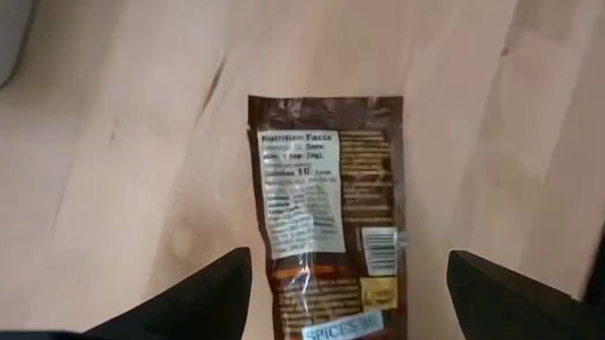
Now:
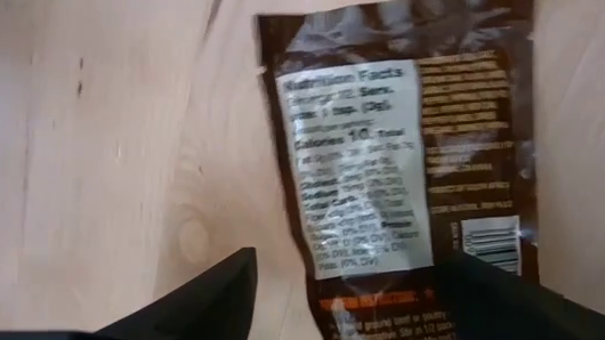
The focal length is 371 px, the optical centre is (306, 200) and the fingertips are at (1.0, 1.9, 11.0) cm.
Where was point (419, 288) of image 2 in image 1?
[335, 264]
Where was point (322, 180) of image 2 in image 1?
[280, 196]
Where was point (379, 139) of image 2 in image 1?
[315, 175]
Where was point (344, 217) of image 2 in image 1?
[291, 219]
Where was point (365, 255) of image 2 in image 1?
[303, 242]
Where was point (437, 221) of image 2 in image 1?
[347, 226]
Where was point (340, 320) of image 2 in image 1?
[285, 283]
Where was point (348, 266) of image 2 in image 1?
[293, 249]
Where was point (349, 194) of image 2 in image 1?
[296, 205]
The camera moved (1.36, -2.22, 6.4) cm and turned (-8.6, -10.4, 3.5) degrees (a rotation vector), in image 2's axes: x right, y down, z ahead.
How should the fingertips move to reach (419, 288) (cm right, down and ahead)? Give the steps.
Match in image 1: (335, 264)
Lens distortion: small
Corrected for the turn = (335, 264) rotated by (8.6, 10.4, -3.5) degrees = (406, 205)
Disparity in y = 205 − 288 = -83 px
Pixels from centre = 205 − 200 = 5 px
Depth = (focal length × move down − pixels from centre × move ahead) / disparity = (371 × (-2.22) − 5 × 6.4) / (-83) = (-823.62 − 32) / (-83) = -855.62 / (-83) = 10.3 cm
Right of the camera = (x − centre x) × depth / focal length = (419 − 306) × 10.3 / 371 = 3.1 cm
Down from the camera = (y − centre y) × depth / focal length = (288 − 200) × 10.3 / 371 = 2.4 cm
Offset = (right, down, depth) − fingertips = (3.1, 2.4, 10.3) − (1.0, 1.9, 11.0) = (2.1, 0.5, -0.7) cm
Would the fingertips close on that exact spot? maybe
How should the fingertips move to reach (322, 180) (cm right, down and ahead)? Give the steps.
Match in image 1: (280, 196)
Lens distortion: small
Corrected for the turn = (280, 196) rotated by (8.6, 10.4, -3.5) degrees = (346, 139)
Disparity in y = 139 − 180 = -41 px
Pixels from centre = 139 − 200 = -61 px
Depth = (focal length × move down − pixels from centre × move ahead) / disparity = (371 × (-2.22) − (-61) × 6.4) / (-41) = (-823.62 − (-390.4)) / (-41) = -433.22 / (-41) = 10.6 cm
Right of the camera = (x − centre x) × depth / focal length = (322 − 306) × 10.6 / 371 = 0.5 cm
Down from the camera = (y − centre y) × depth / focal length = (180 − 200) × 10.6 / 371 = -0.6 cm
Offset = (right, down, depth) − fingertips = (0.5, -0.6, 10.6) − (1.0, 1.9, 11.0) = (-0.5, -2.5, -0.4) cm
Would the fingertips close on that exact spot? no
